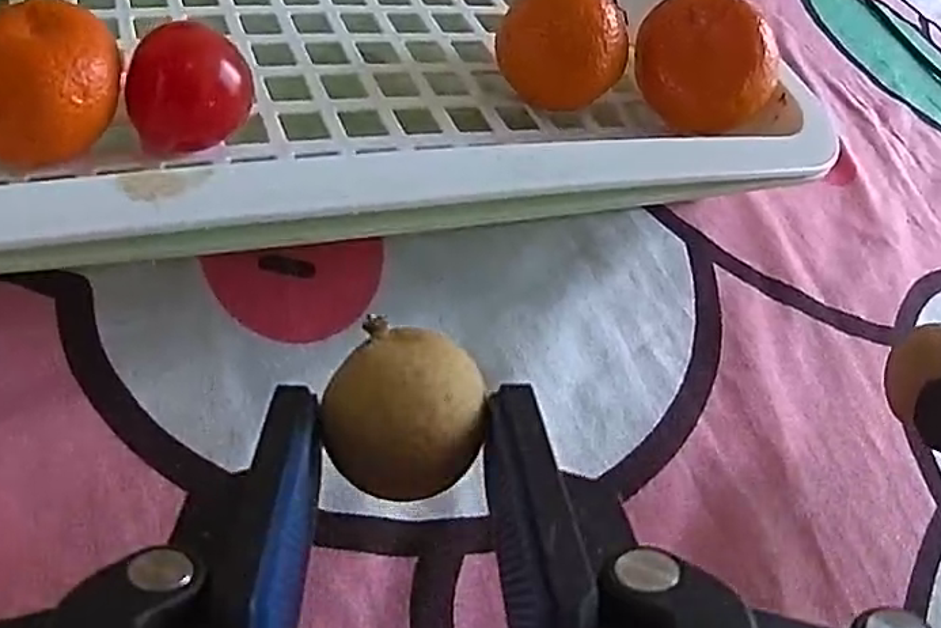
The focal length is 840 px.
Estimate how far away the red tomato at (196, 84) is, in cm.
18.6
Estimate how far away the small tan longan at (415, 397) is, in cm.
11.9
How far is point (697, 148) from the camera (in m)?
0.198
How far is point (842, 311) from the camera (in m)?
0.226
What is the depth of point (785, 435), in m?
0.187
